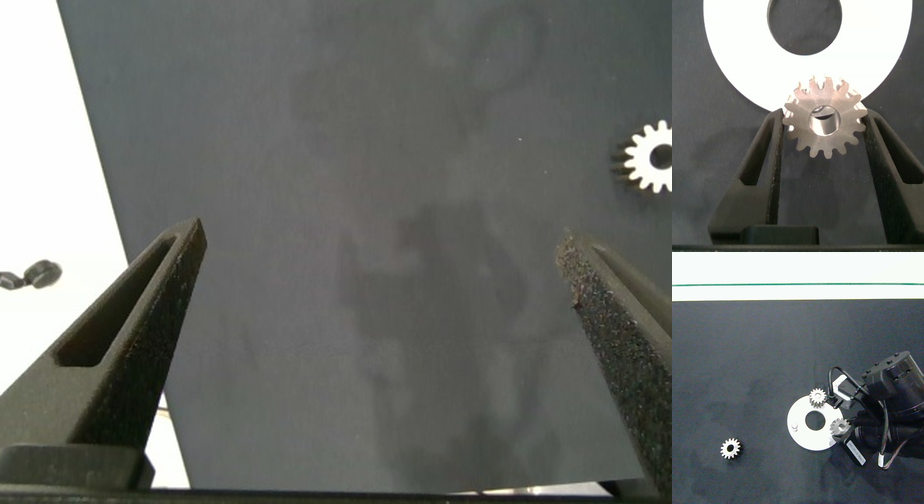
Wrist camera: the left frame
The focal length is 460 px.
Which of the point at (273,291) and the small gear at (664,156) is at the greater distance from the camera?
The point at (273,291).
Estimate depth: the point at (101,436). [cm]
7.1cm.
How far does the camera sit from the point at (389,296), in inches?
13.5in.
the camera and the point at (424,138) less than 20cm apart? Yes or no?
No.
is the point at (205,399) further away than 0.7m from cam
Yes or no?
No.
